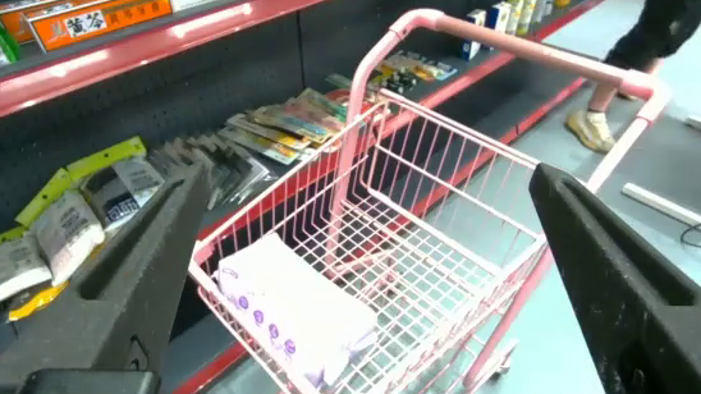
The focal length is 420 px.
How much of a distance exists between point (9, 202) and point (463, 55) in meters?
1.297

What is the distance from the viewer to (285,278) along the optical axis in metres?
0.571

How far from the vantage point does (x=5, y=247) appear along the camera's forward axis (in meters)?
0.820

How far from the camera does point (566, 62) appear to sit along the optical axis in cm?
61.2

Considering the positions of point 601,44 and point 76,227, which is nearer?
point 76,227

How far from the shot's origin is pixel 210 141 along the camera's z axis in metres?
1.024

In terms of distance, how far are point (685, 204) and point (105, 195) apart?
2.019m

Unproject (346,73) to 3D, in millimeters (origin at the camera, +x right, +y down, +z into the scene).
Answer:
(-16, -397, 1345)

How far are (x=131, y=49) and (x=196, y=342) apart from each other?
0.786 metres

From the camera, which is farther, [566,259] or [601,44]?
[601,44]

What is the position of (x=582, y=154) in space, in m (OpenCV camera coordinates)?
(1.041, -0.192, 1.912)

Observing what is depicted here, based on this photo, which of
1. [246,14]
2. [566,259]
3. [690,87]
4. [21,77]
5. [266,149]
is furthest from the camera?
[690,87]

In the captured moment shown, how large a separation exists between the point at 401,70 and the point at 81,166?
35.49 inches

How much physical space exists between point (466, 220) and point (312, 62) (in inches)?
33.65

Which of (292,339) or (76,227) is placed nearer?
(292,339)

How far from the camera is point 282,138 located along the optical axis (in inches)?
41.21

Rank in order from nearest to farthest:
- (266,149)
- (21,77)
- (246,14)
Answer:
(21,77), (246,14), (266,149)

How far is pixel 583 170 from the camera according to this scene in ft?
6.017

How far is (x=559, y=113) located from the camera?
2.089 metres

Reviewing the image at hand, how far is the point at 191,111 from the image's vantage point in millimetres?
1027

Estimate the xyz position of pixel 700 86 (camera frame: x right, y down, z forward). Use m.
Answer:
(1.834, -0.583, 2.250)

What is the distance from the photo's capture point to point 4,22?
0.519 m

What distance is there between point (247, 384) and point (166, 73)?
2.739 ft
